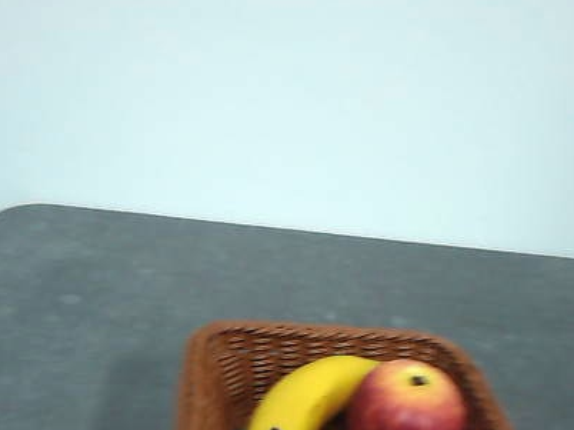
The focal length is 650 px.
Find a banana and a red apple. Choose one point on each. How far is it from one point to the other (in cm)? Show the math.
Banana: at (309, 396), depth ≈ 40.2 cm
Red apple: at (407, 406), depth ≈ 37.2 cm
Offset across the image ≈ 5.4 cm
Depth offset = 40.2 − 37.2 = 3.0 cm
Distance = √(offset across the image² + depth offset²) = √(5.4² + 3.0²) = 6.2 cm
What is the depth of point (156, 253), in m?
0.678
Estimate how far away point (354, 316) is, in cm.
60.4
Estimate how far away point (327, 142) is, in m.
0.716
